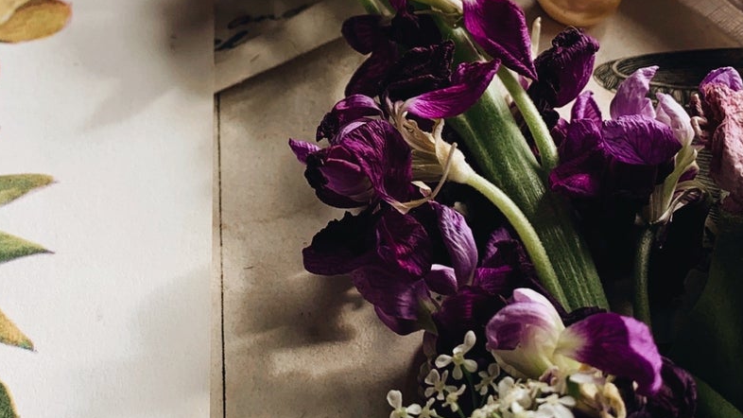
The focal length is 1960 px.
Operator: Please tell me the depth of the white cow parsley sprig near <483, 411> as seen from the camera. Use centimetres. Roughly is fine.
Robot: 23
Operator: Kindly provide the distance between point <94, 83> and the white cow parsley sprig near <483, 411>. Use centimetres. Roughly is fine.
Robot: 9
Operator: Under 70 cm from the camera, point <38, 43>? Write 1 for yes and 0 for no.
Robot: 1
